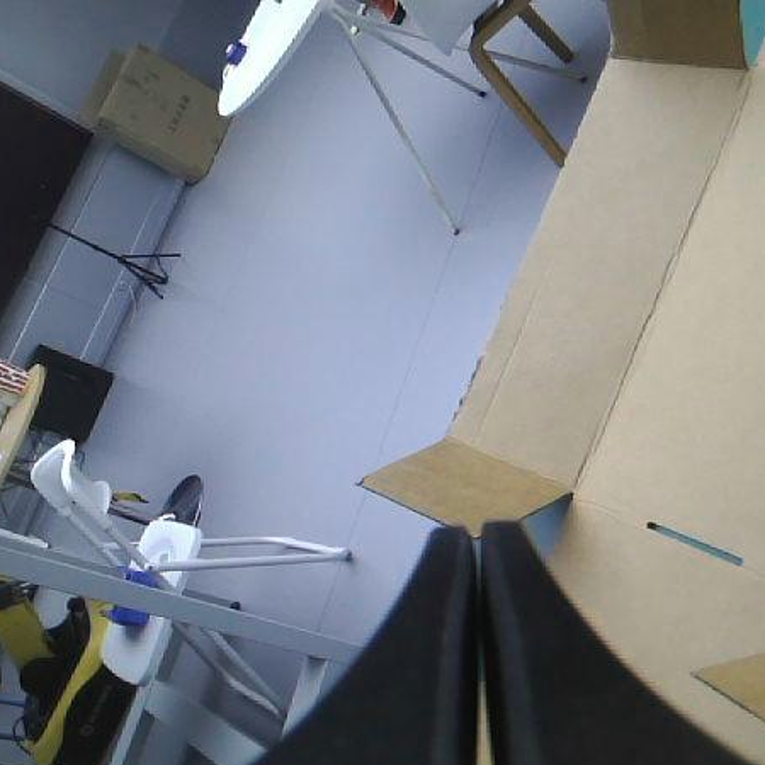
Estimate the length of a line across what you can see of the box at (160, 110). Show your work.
True span ≈ 70.1 cm
Edge pixels: (136, 154), (182, 71)
Span in the image = sqrt((182 - 136)^2 + (154 - 71)^2) = 95 px
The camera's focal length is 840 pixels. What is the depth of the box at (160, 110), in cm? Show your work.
Depth = focal length * true span / span in the image = 840 * 70.1 / 95 = 619.8 cm
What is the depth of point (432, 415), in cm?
239.7
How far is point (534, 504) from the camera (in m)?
0.46
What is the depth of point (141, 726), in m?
2.64
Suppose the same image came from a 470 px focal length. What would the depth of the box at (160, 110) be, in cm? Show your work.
Depth = focal length * true span / span in the image = 470 * 70.1 / 95 = 346.8 cm
